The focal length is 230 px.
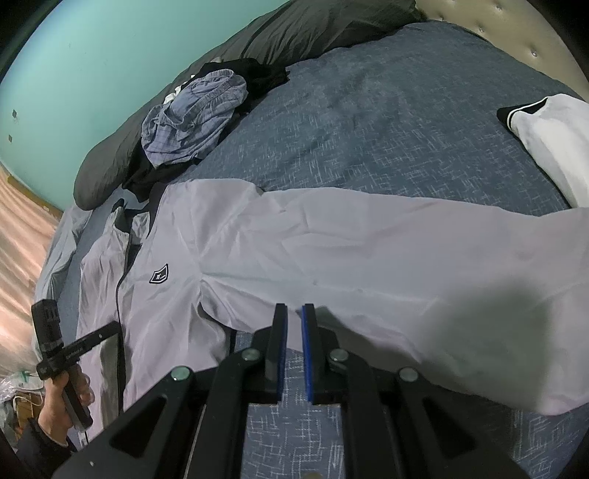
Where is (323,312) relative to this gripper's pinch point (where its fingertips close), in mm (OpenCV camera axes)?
(25, 13, 49)

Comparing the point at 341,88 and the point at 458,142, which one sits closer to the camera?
the point at 458,142

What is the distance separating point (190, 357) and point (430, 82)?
21.94 inches

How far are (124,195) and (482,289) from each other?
39.87 inches

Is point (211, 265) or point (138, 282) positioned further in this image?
point (138, 282)

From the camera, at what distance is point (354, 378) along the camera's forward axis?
0.216ft

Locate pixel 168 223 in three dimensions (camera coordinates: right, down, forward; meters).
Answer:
(-0.222, -0.049, 0.363)

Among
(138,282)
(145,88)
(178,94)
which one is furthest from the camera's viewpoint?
(145,88)

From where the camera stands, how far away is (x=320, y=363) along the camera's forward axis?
0.257 ft

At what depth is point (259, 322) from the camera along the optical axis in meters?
0.194

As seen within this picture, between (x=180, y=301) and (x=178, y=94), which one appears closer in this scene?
(x=180, y=301)

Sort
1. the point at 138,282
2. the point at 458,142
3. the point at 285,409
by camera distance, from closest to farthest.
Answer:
the point at 285,409, the point at 458,142, the point at 138,282

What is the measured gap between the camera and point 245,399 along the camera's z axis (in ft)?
0.209

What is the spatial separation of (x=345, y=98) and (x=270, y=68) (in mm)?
404

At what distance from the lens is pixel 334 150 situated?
0.927 ft

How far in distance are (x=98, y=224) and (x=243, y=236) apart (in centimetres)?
102.1

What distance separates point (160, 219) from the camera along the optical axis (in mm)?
384

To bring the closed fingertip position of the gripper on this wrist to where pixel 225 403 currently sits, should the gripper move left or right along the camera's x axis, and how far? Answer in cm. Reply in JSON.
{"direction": "left", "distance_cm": 2.1}

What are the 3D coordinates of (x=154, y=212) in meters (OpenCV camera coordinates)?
(-0.281, -0.080, 0.399)

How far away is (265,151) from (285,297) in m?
0.274

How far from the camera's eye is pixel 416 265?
155 mm

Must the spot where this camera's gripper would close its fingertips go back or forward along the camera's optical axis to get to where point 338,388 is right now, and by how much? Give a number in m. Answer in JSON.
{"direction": "back", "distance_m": 0.062}

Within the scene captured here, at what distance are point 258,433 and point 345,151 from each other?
336 millimetres

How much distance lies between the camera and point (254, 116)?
1.536 ft

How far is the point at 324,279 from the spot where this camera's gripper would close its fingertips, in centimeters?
6.5

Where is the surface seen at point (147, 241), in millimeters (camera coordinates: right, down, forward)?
(-289, -19, 389)

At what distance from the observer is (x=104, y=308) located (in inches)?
12.91
